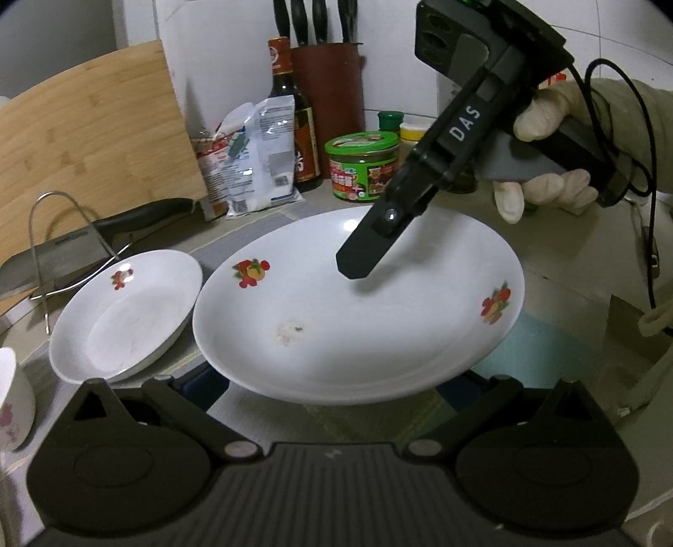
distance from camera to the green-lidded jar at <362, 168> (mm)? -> Maybe 385 mm.
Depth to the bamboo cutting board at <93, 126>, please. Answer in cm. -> Roughly 26.3 cm.
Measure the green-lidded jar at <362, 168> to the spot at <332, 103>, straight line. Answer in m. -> Around 0.143 m.
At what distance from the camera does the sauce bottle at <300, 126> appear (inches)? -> 15.9 in.
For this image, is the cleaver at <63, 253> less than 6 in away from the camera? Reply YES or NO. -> NO
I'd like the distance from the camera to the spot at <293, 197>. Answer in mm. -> The depth is 432 mm.
